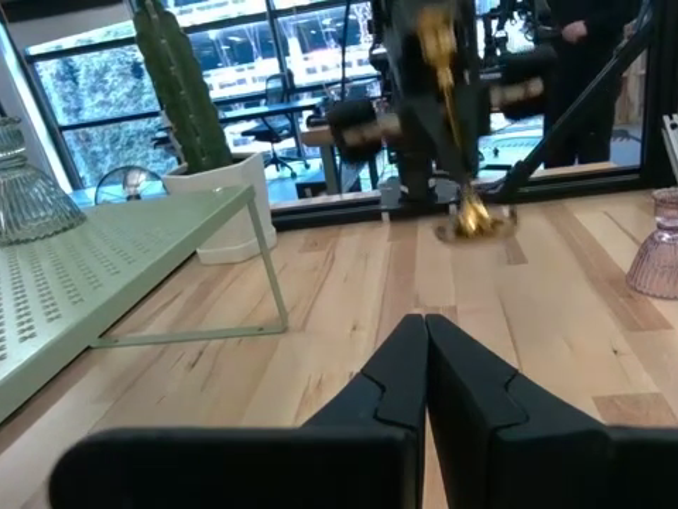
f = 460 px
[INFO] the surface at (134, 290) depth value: 0.26 m
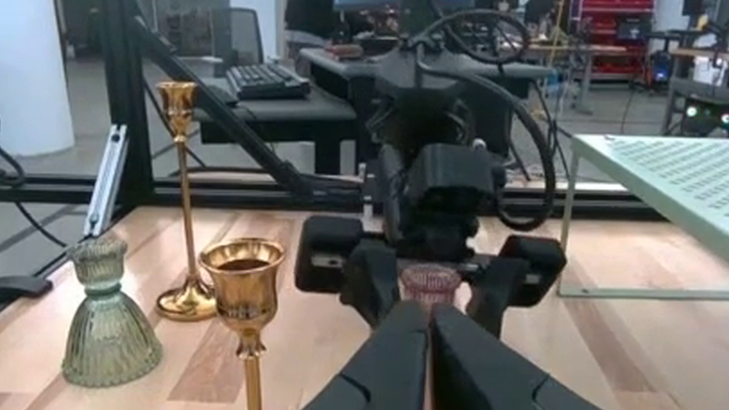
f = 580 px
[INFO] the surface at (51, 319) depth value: 0.48 m
